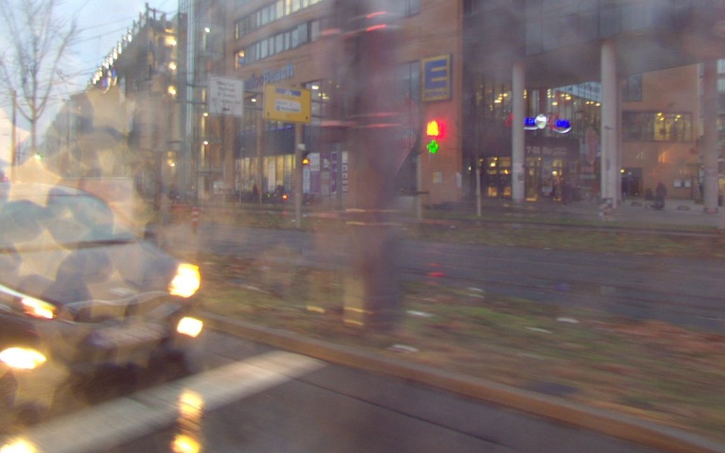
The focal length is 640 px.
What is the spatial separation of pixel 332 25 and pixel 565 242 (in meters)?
14.2

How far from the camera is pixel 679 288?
404 inches

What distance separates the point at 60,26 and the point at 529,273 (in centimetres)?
1094

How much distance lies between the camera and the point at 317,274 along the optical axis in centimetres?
1142

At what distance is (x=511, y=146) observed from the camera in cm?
4619

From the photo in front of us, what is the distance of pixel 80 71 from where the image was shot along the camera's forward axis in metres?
14.0

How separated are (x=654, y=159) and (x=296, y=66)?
39.8 m

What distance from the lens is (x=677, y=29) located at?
34.2 metres

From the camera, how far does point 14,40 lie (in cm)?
1288

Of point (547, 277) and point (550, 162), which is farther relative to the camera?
point (550, 162)

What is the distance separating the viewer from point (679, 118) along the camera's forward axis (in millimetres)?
69070

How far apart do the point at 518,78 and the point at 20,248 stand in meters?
40.3

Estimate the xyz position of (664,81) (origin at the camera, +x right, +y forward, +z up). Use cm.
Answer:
(3260, 6853, 1527)

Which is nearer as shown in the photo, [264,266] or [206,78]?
[264,266]

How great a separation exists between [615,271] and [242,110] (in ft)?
89.6

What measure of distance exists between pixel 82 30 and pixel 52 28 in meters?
0.66

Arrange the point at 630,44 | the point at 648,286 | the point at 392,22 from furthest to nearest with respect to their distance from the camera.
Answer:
the point at 630,44, the point at 648,286, the point at 392,22

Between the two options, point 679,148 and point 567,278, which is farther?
point 679,148

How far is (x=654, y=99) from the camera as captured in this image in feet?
225

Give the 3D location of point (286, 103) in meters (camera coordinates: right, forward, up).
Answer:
(-4.58, 38.41, 7.25)

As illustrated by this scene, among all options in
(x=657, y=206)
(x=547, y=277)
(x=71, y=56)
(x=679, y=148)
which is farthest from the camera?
(x=679, y=148)

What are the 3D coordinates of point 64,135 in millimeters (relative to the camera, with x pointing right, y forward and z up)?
(-21794, 46368, 6422)

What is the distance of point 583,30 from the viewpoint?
37112 millimetres
